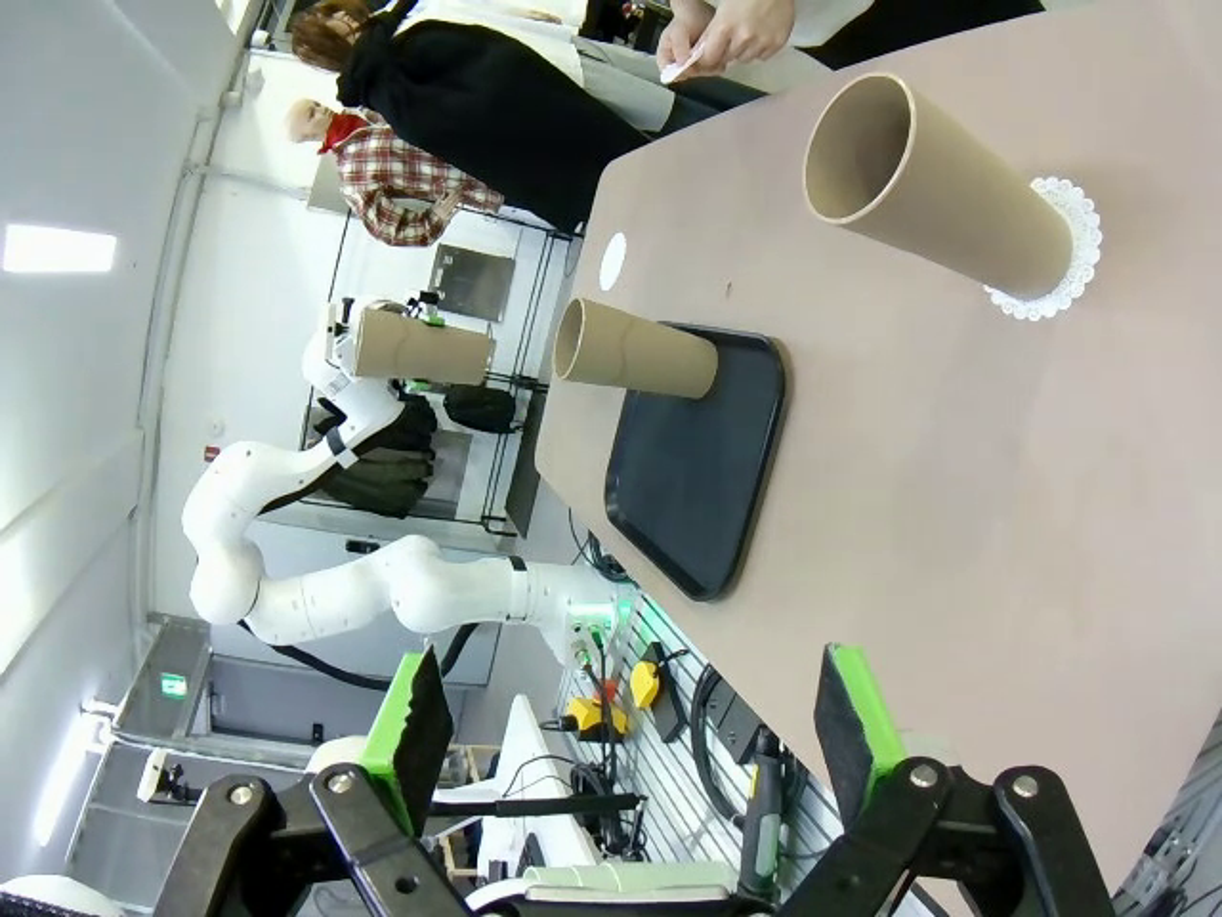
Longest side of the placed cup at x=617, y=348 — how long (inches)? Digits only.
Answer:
6.8
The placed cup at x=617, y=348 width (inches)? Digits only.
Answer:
2.8
